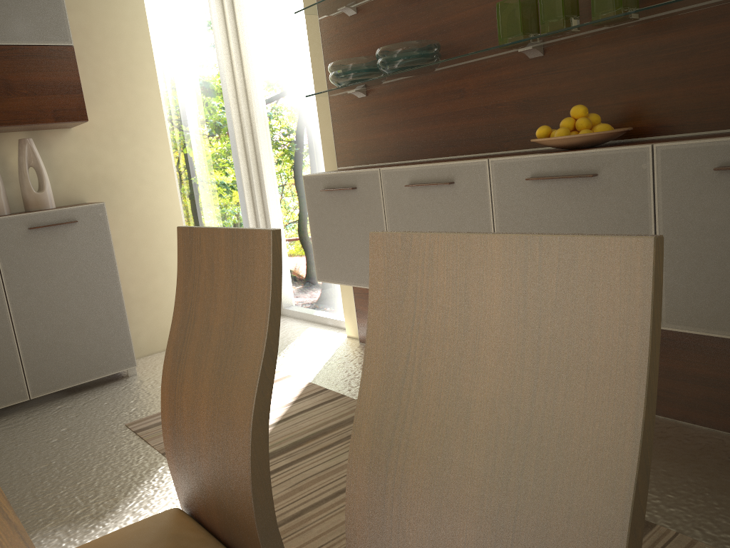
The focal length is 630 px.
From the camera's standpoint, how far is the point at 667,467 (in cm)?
205

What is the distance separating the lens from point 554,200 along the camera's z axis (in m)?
2.16

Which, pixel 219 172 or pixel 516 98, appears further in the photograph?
pixel 219 172

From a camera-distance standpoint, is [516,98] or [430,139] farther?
[430,139]

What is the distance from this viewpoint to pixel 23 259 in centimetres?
328

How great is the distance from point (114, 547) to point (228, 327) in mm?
455

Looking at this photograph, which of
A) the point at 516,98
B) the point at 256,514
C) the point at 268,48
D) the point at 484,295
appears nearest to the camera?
the point at 484,295

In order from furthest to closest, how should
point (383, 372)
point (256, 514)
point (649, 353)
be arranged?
1. point (256, 514)
2. point (383, 372)
3. point (649, 353)

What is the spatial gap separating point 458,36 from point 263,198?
7.24 feet

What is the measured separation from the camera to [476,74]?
8.92ft

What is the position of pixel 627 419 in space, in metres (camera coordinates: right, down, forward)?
(0.23, 0.12, 0.54)

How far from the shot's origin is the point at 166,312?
13.6ft

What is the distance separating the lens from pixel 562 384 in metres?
0.59

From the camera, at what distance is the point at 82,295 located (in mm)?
3474

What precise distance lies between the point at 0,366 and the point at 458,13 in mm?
2824

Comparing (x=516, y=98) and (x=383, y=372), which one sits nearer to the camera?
(x=383, y=372)

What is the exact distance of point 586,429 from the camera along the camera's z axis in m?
0.57

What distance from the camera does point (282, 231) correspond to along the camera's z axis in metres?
4.51

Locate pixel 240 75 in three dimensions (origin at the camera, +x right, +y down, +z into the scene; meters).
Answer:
(-0.87, -1.38, 4.41)

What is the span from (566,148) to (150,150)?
9.08 ft

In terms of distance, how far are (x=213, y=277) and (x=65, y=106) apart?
2747 millimetres

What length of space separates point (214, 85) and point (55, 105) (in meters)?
1.27

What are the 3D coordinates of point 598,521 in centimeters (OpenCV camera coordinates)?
(20, 21, 55)
